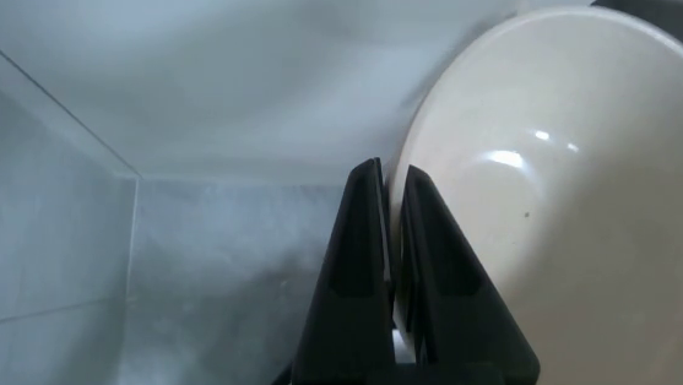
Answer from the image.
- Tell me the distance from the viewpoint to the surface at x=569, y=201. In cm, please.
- ~17.0 centimeters
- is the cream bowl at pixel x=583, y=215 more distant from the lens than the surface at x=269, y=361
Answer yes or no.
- no
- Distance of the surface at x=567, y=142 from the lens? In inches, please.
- ~6.5 inches
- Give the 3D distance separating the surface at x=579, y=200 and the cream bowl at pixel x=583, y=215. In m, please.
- ~0.007 meters
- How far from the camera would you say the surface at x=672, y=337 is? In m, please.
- ~0.143 meters
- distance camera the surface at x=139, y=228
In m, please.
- ~0.794 meters
